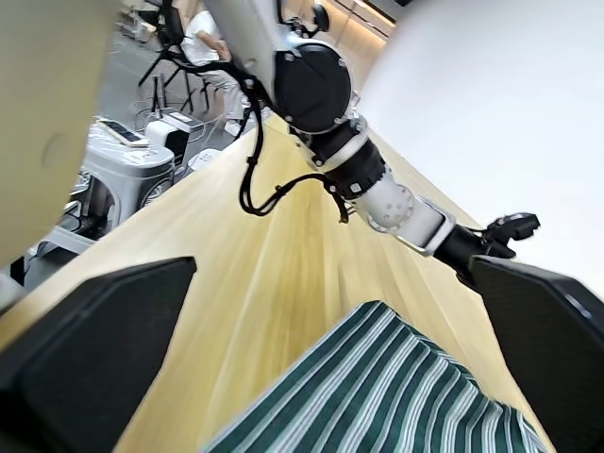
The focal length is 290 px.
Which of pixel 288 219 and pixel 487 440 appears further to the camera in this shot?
pixel 288 219

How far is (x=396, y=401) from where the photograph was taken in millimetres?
256

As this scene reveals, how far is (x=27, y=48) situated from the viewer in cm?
14.7

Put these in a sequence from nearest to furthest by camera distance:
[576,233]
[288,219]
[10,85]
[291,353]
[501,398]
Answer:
[10,85] < [291,353] < [501,398] < [288,219] < [576,233]

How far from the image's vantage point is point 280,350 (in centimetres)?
25.3

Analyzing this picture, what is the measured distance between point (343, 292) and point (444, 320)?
18.0 cm

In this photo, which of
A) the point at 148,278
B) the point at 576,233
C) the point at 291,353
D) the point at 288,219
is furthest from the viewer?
the point at 576,233

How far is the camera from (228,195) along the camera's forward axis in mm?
452

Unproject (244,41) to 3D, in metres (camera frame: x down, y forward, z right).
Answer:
(-0.158, 0.224, -0.048)

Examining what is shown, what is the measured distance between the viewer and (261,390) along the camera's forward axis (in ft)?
0.70

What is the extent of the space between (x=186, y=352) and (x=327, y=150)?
210mm

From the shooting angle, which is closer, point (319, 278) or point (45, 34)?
point (45, 34)

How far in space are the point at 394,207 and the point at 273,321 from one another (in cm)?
16.8

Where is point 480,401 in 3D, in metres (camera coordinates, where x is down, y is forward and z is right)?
(0.165, 0.299, 0.182)

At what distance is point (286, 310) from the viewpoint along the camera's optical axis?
299mm

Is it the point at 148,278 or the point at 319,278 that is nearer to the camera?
the point at 148,278

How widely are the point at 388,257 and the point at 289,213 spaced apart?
20.0 centimetres

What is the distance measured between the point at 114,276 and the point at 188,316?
190 millimetres

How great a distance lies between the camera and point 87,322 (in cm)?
5.6

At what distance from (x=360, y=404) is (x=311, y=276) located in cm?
16.5

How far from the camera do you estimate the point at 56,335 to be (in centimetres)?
5.2

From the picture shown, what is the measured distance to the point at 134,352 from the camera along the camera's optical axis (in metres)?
0.07

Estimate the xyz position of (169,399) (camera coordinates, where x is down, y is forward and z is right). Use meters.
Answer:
(0.099, 0.182, -0.087)
